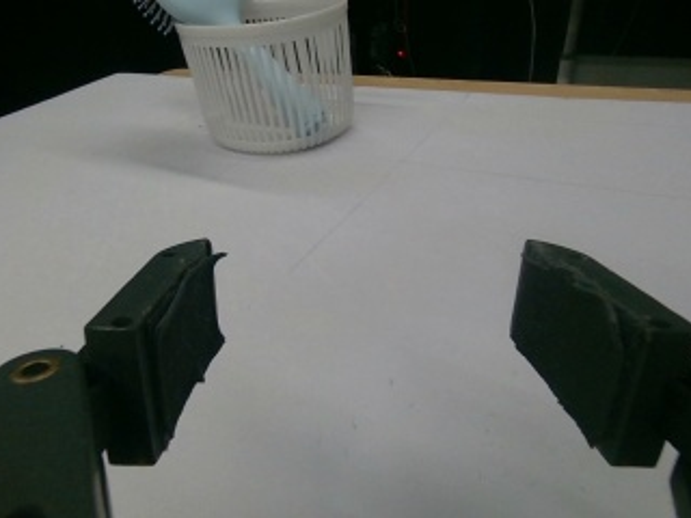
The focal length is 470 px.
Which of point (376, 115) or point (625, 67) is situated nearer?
point (376, 115)

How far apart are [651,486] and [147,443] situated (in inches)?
5.56

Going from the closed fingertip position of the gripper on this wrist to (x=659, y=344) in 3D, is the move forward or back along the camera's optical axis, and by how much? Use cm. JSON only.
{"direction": "back", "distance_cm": 4.4}

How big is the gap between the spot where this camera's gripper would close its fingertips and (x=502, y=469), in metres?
0.080

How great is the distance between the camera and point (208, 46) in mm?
317

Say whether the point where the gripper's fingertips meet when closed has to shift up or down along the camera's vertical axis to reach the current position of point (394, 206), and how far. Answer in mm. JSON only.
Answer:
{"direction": "up", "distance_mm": 37}

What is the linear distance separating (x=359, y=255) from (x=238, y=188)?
0.391 feet

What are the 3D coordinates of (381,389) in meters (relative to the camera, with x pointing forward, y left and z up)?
(0.174, -0.013, -0.048)

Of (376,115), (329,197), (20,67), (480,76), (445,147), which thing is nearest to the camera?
(329,197)

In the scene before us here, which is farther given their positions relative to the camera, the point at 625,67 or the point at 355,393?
the point at 625,67

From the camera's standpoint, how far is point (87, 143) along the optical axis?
425 mm

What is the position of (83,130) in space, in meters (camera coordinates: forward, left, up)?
(0.457, 0.262, 0.128)

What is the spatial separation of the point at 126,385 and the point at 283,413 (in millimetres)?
106

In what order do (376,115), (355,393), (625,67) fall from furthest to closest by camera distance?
(625,67)
(376,115)
(355,393)

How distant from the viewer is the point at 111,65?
85.2 cm

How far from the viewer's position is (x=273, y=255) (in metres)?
0.248

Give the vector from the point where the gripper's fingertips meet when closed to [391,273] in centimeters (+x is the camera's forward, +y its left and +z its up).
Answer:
(11.4, -1.8, 0.0)

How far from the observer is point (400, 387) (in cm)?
17.4

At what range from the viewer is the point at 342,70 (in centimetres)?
33.9

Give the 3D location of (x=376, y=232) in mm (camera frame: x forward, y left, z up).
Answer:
(257, -17, 15)

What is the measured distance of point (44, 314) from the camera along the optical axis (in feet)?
0.748

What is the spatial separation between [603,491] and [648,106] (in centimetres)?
31.7

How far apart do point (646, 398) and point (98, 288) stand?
24.2cm

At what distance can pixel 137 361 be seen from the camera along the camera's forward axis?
6.8 centimetres

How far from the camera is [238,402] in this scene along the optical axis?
17.4 centimetres

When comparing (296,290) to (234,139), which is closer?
(296,290)

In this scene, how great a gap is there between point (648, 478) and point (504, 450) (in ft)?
0.132
